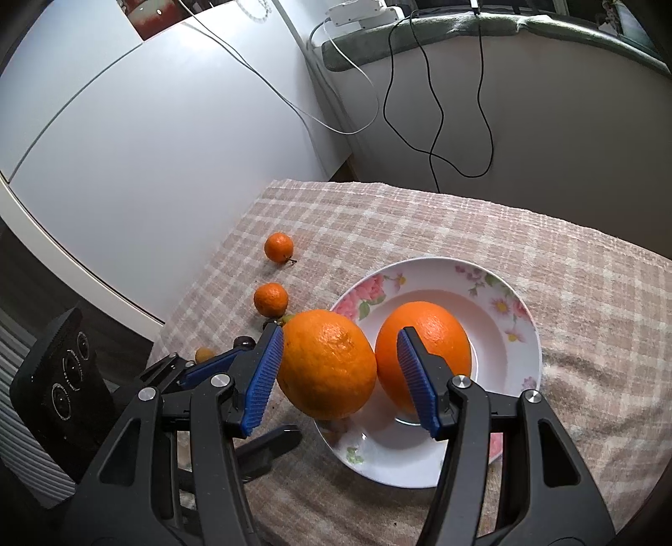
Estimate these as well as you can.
Q1. Can you see whether the spot at pixel (320,325) or the spot at pixel (365,322) is farther from the camera?
1) the spot at pixel (365,322)
2) the spot at pixel (320,325)
A1. 1) the spot at pixel (365,322)

Q2. How far is the spot at pixel (502,124) from the spot at pixel (308,474)?
1) 100.6 cm
2) 35.2 cm
3) 59.5 cm
A2. 3) 59.5 cm

Q3. what is distance between the spot at pixel (320,325) and the spot at pixel (395,189)
1) 14.0 cm
2) 8.0 cm
3) 24.6 cm
4) 4.6 cm
A3. 3) 24.6 cm

Q4. How far away from the viewer does the spot at pixel (308,474) sit?
1) 16.5 cm
2) 24.4 cm
A4. 1) 16.5 cm

Q5. Compare the spot at pixel (502,124) with the spot at pixel (362,147): which one is closer to the camera?
1) the spot at pixel (362,147)
2) the spot at pixel (502,124)
A5. 2) the spot at pixel (502,124)

Q6. What's the depth of the spot at pixel (395,189) in this frame?
1) 49.6 cm
2) 33.0 cm
3) 21.9 cm
4) 14.6 cm
A6. 2) 33.0 cm

Q7. Tell me the distance between the spot at pixel (365,322) and the spot at pixel (369,442).
1) 10.1 cm
2) 5.2 cm
A7. 1) 10.1 cm

